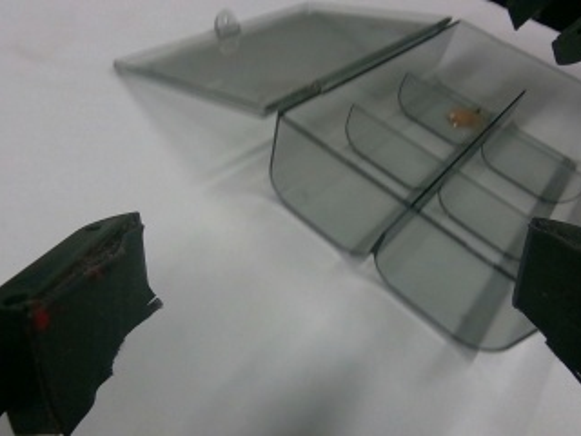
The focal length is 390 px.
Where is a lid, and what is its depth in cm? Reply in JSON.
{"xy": [260, 66], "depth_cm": 26.2}
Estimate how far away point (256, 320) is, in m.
0.147
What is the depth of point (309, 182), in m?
0.165
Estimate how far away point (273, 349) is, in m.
0.141
